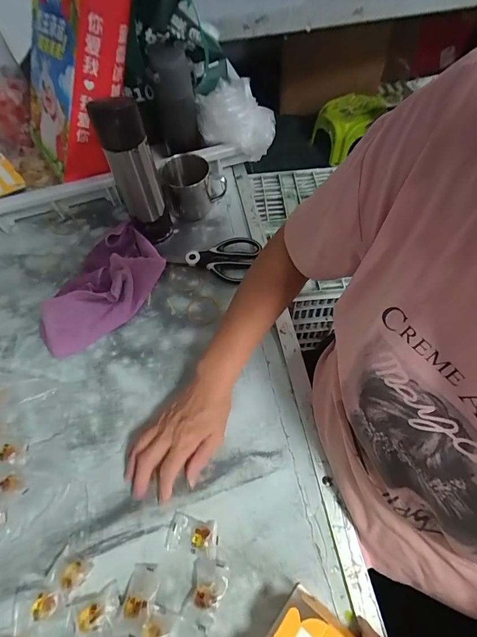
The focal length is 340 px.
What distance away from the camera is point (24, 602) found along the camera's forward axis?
0.353m

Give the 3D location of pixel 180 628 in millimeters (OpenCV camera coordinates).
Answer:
(-59, 310, 342)

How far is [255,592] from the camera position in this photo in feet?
1.164

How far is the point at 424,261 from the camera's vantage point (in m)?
0.250

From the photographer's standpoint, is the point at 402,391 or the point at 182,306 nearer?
the point at 402,391

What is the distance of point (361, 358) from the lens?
0.975 ft

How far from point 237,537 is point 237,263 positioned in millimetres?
381

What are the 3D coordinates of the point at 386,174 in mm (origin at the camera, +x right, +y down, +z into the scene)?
(113, -110, 262)

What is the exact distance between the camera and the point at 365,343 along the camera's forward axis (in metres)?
0.296

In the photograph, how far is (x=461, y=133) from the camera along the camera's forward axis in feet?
0.703

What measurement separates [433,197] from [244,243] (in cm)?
36.9

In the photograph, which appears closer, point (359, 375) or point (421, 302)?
point (421, 302)

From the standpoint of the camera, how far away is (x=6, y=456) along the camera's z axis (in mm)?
422

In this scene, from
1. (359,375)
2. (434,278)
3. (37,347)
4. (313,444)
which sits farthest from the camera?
(37,347)

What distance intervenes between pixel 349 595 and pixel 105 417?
1.126 ft

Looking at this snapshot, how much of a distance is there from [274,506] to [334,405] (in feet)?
0.442

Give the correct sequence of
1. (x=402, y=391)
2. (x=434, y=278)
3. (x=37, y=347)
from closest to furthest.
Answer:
(x=434, y=278) → (x=402, y=391) → (x=37, y=347)

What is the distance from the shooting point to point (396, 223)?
261mm

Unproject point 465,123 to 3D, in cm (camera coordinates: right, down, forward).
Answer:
(14.1, -12.1, 21.2)

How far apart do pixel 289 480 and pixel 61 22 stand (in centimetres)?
75.9

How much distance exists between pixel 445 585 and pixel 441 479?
6.72 inches

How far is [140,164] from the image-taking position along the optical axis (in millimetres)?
497

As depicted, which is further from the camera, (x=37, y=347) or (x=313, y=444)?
(x=37, y=347)
